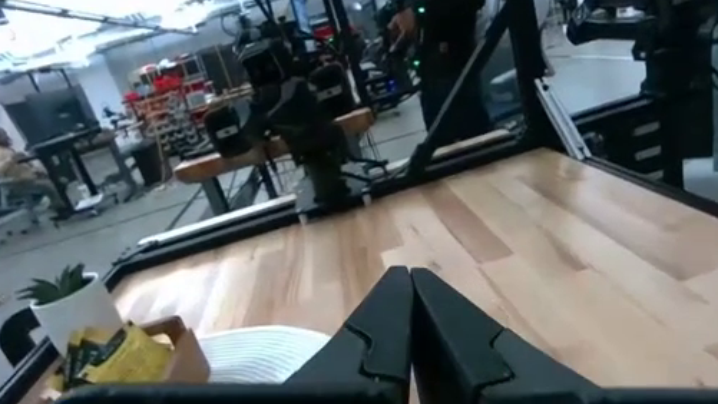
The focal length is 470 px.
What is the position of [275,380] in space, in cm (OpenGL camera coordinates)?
(-7.1, -15.3, -39.6)

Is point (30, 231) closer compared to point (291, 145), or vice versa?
point (291, 145)

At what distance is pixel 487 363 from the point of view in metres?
0.062

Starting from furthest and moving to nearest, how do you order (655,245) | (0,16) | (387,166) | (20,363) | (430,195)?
1. (0,16)
2. (387,166)
3. (430,195)
4. (20,363)
5. (655,245)

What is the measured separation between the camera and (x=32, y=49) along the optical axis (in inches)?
171.16

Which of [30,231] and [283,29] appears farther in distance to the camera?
[30,231]

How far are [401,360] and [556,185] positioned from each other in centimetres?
60.0

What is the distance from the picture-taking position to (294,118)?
57.3cm

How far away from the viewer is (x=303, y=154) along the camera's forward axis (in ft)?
2.424

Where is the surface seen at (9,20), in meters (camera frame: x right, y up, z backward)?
(-3.121, 1.619, -4.253)

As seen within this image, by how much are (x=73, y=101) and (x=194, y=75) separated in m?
1.277

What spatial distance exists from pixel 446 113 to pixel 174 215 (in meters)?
3.188

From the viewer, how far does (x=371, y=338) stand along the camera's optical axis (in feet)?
0.225

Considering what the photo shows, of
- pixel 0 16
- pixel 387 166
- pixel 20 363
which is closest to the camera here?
pixel 20 363

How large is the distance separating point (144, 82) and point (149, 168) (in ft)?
2.554

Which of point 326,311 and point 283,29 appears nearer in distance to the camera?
point 326,311

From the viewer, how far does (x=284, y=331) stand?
18.28 inches

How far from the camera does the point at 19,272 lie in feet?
11.592

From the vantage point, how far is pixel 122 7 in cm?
423.9

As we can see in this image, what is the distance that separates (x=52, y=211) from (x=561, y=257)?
5087mm

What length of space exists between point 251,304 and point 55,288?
0.234m

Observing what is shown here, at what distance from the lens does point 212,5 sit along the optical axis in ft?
13.939

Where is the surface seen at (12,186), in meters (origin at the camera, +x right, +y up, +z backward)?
(-3.154, 0.135, -4.297)
